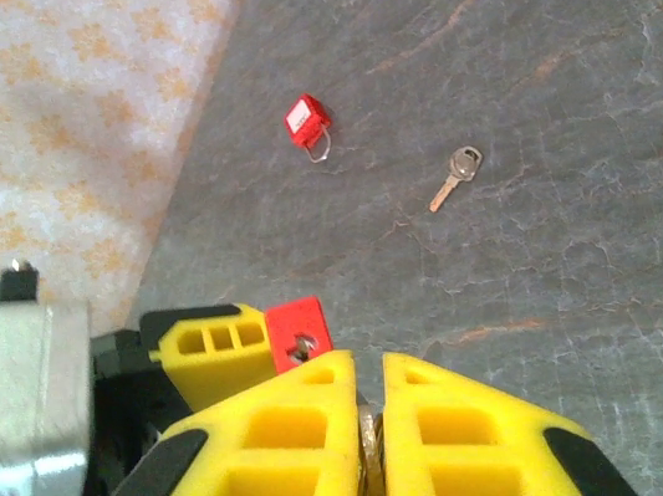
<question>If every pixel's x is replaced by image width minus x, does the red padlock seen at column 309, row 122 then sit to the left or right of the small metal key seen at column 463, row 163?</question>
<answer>right</answer>
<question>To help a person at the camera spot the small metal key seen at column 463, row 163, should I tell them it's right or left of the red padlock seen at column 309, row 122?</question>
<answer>right</answer>
